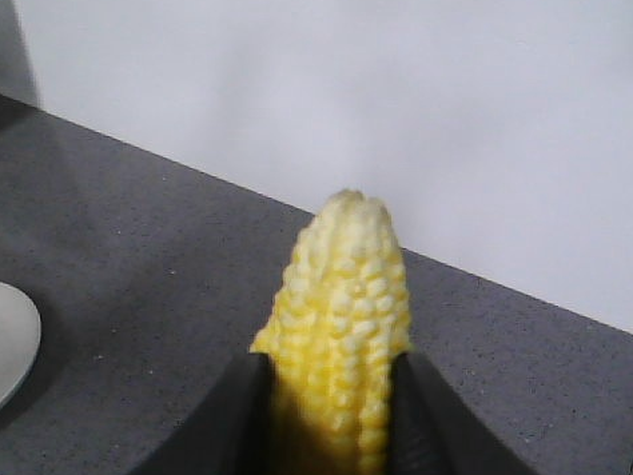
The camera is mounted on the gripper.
- In this picture, how far from the camera is the point at 597,183 (m)? Roughly is fine. Answer in JSON.
- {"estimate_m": 0.55}
- From the camera, how far is the point at 564,88 (m)? Roughly is fine. Answer in JSON.
- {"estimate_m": 0.53}
- Of the point at 385,68 and the point at 437,414, which lies nearer to the camera? Answer in JSON.
- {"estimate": "point at 437,414"}
- Find the distance between the point at 434,154 and the camera. In m, please. Roughly is fine. Answer in JSON.
- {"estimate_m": 0.63}
- Which has the larger distance to the camera, the point at 353,276 or the point at 12,428? Answer in JSON.
- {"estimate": "point at 12,428"}
